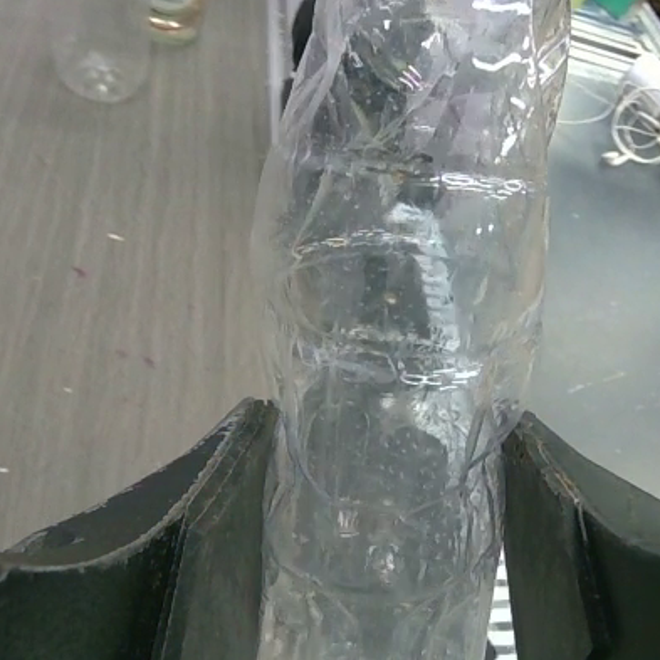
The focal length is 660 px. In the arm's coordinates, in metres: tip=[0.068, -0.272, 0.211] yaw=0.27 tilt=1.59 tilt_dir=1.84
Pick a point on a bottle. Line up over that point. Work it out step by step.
Bottle: at (397, 242)
Where the gripper would land: (258, 651)
Offset right in the image ≈ -0.015 m, ignoring height (the point only appears right of the landing spot because of the viewpoint)
Offset up in the image ≈ -0.010 m, ignoring height (the point only appears above the landing spot because of the viewpoint)
Image right, in the arm's axes = (cos(yaw), sin(yaw)) = (cos(0.27), sin(0.27)) = (0.964, 0.267)
Image up, in the arm's axes = (-sin(yaw), cos(yaw)) = (-0.267, 0.964)
Move = offset right * image right + offset up * image up = -0.015 * (0.964, 0.267) + (-0.010) * (-0.267, 0.964) = (-0.012, -0.014) m
Target = tip + move = (0.068, -0.272) + (-0.012, -0.014) = (0.056, -0.286) m
Distance to move = sqrt((-0.012)^2 + (-0.014)^2) = 0.018 m
Lined up before moving (within 0.02 m)? 0.018 < 0.02, so yes
